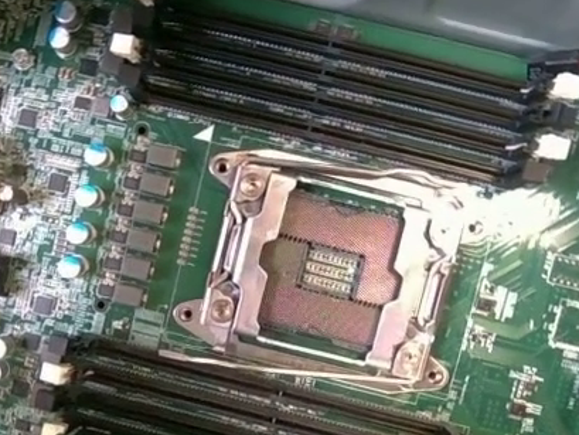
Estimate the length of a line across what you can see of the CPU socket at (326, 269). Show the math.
Physical size ≈ 8.2 cm
Endpoints: (217, 253), (445, 287)
Apparent size = √((445 - 217)² + (287 - 253)²) = 231 px
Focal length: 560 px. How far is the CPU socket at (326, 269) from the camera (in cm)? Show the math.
Distance from the camera = focal length · physical size / apparent size = 560 · 8.2 / 231 = 19.9 cm
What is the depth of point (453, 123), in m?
0.195
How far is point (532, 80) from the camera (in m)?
0.190
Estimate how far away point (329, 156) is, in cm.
20.0
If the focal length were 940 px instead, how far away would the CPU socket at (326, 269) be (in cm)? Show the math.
Distance from the camera = focal length · physical size / apparent size = 940 · 8.2 / 231 = 33.4 cm
